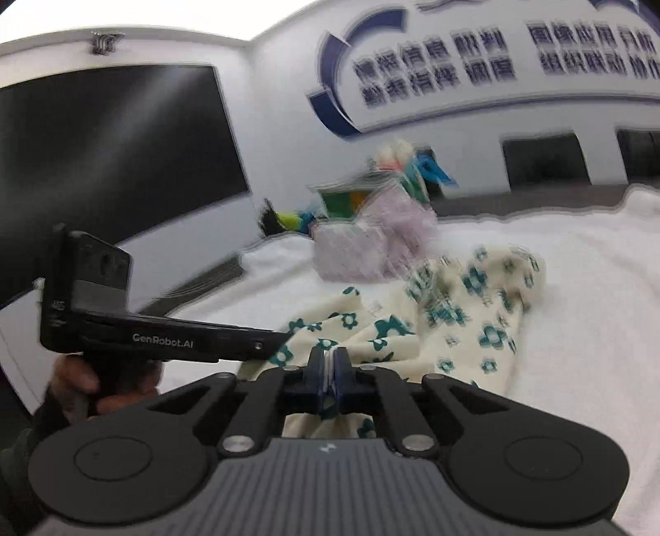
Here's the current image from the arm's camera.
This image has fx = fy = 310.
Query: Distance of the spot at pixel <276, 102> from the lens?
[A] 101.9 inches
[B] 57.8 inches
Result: [A] 101.9 inches
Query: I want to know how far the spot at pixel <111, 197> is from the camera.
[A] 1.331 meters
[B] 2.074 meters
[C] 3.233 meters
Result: [A] 1.331 meters
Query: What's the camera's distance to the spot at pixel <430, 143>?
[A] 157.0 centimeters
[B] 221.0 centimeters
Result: [B] 221.0 centimeters
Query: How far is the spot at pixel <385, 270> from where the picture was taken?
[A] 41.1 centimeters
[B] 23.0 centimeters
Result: [A] 41.1 centimeters
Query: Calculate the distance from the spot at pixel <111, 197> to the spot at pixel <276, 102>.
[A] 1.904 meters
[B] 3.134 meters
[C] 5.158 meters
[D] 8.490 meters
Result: [A] 1.904 meters
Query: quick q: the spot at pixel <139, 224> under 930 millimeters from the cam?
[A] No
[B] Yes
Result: [A] No
